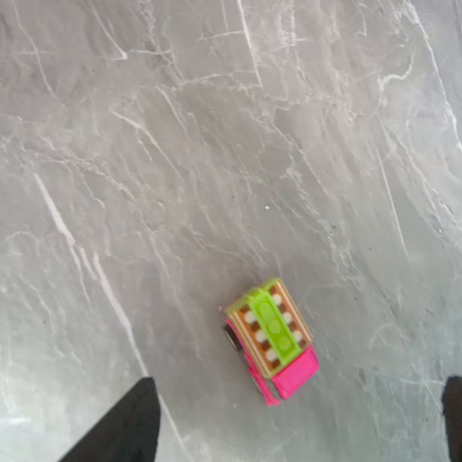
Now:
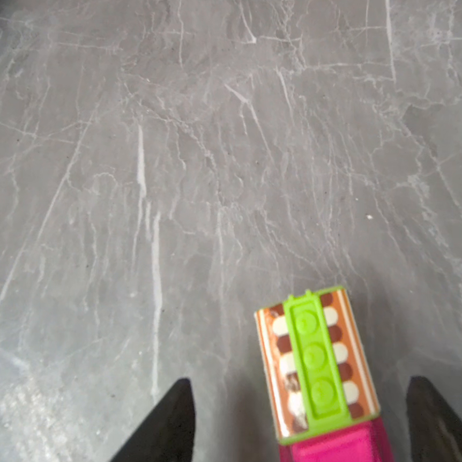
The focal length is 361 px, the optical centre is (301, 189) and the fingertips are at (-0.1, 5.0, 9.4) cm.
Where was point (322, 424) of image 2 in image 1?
[288, 358]
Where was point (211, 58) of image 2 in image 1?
[85, 82]
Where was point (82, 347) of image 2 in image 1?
[74, 383]
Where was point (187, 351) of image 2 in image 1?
[165, 348]
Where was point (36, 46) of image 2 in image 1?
out of view
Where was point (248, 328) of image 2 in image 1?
[205, 315]
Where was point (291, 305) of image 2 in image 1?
[255, 303]
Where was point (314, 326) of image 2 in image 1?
[270, 309]
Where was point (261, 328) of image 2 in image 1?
[238, 322]
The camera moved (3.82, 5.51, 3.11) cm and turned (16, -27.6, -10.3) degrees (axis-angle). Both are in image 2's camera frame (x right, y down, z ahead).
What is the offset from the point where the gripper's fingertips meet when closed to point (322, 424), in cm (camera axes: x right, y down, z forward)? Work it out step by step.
Match in image 1: (288, 358)
Lens distortion: small
Without the rotation = (288, 358) rotated by (-16, 27.6, 10.3) degrees = (438, 542)
Parallax in y = 542 - 424 = 118 px
Pixels from centre = 542 - 189 = 353 px
Depth = (focal length * move down - pixels from centre * move ahead) / parallax = (361 * 5.51 - 353 * 3.11) / 118 = (1989.11 - 1097.83) / 118 = 891.28 / 118 = 7.6 cm
Right of the camera: about 0.5 cm
Down from the camera: about 4.6 cm
Offset = (right, down, depth) - fingertips = (0.5, 4.6, 7.6) - (-0.1, 5.0, 9.4) = (0.6, -0.4, -1.8) cm
If I closed now, would that point be between the fingertips? maybe
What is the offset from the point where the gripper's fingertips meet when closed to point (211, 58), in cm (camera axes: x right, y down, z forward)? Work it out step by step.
Match in image 1: (85, 82)
Lens distortion: small
Without the rotation = (85, 82) rotated by (-16, 27.6, 10.3) degrees = (295, 178)
Parallax in y = 178 - 58 = 120 px
Pixels from centre = 178 - 189 = -11 px
Depth = (focal length * move down - pixels from centre * move ahead) / parallax = (361 * 5.51 - (-11) * 3.11) / 120 = (1989.11 - (-34.21)) / 120 = 2023.32 / 120 = 16.9 cm
Right of the camera: about -4.2 cm
Down from the camera: about -5.7 cm
Offset = (right, down, depth) - fingertips = (-4.2, -5.7, 16.9) - (-0.1, 5.0, 9.4) = (-4.1, -10.7, 7.5) cm
If I closed now, would that point be between the fingertips? no
